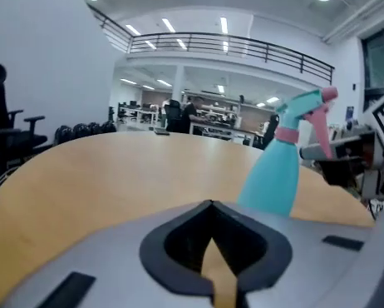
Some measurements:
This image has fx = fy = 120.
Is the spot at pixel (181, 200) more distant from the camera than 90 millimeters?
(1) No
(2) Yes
(2) Yes
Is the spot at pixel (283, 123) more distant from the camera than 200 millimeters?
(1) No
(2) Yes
(1) No
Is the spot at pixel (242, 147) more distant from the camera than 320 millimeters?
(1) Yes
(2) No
(1) Yes
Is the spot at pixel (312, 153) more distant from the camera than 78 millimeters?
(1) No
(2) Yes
(2) Yes
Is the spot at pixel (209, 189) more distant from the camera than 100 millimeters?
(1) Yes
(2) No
(1) Yes
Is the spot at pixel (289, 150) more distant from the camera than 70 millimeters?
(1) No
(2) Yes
(2) Yes
